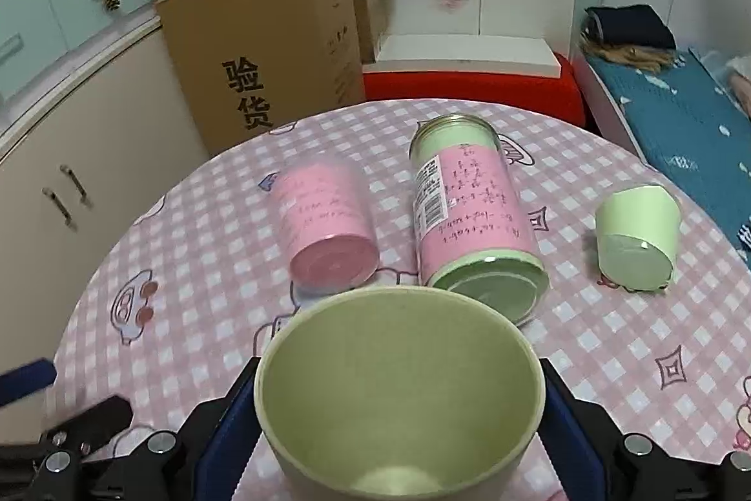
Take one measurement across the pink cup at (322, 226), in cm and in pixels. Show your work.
Real span ≈ 5.5 cm
Edge pixels: (279, 237), (370, 215)
Apparent span = √((370 − 279)² + (237 − 215)²) = 94 px
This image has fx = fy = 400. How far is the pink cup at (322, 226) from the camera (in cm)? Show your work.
Depth = focal length × real span ÷ apparent span = 400 × 5.5 ÷ 94 = 23.4 cm
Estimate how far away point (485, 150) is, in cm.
22.9
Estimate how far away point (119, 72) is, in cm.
70.2
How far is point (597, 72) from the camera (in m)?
1.070
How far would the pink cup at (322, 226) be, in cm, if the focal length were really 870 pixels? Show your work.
Depth = focal length × real span ÷ apparent span = 870 × 5.5 ÷ 94 = 50.9 cm
